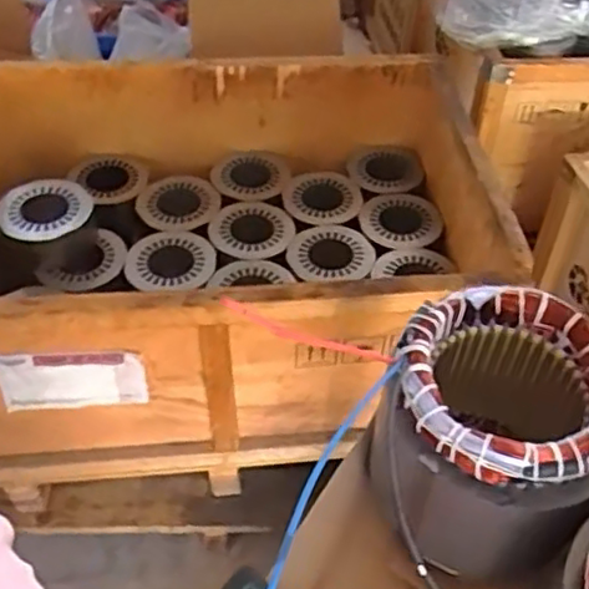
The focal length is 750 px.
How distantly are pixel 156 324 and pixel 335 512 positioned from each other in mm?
486

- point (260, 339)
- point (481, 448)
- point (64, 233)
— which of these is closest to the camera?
point (481, 448)

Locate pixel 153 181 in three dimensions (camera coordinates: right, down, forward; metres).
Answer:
(-0.248, -0.201, 1.331)

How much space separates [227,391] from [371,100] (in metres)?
0.600

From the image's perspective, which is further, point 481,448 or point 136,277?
point 136,277

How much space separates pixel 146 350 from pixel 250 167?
0.494 meters

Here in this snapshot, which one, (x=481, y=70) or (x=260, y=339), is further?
(x=481, y=70)

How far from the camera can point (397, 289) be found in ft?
3.148

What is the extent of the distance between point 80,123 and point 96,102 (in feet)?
0.151

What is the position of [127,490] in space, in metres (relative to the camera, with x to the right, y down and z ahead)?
(-0.274, 0.320, 1.275)

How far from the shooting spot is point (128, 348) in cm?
99.5

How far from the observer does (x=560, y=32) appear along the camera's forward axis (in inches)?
51.53

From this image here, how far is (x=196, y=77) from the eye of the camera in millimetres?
1294

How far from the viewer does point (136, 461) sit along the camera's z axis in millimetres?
1201

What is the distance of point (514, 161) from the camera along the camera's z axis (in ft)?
4.883

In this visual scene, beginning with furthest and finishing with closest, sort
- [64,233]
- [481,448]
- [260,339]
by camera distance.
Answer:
1. [64,233]
2. [260,339]
3. [481,448]

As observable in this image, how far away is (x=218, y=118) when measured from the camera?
4.491 feet

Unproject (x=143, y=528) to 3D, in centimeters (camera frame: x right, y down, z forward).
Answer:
(-24.5, 38.1, 127.0)

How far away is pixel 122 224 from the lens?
128.1 centimetres

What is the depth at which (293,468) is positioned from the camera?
1265 mm

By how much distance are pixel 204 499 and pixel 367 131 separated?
70.7 cm

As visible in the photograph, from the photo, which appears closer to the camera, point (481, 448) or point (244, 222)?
point (481, 448)

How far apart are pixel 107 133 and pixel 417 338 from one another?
98.4 cm
